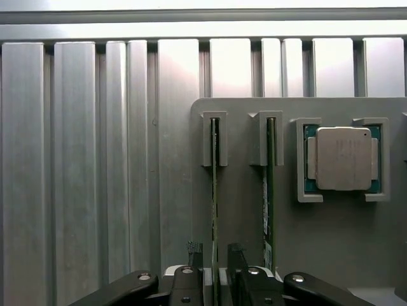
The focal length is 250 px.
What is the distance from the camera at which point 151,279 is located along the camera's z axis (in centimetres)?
9.2

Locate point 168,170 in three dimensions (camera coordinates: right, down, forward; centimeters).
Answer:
(-2.6, 1.1, 18.8)

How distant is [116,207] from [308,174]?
14.1cm

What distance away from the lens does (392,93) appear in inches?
7.53

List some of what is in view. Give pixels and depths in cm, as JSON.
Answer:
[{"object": "processor chip", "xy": [343, 158], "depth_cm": 16.9}, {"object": "grey holder", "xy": [241, 211], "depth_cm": 18.2}, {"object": "ram", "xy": [214, 185], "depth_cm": 15.9}, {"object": "table", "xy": [82, 159], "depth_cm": 18.9}]

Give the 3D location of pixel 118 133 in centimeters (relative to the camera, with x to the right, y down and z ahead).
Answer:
(-6.4, -1.7, 19.0)

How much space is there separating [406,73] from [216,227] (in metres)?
0.191

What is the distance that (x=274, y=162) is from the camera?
0.514ft

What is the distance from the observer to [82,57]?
19.0 cm

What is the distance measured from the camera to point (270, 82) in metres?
0.192

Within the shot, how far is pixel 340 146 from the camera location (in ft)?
0.554

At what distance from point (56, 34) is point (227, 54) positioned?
0.434 ft

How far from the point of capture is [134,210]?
188mm

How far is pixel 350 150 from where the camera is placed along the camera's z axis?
0.554 feet

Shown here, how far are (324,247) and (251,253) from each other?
2.14 inches
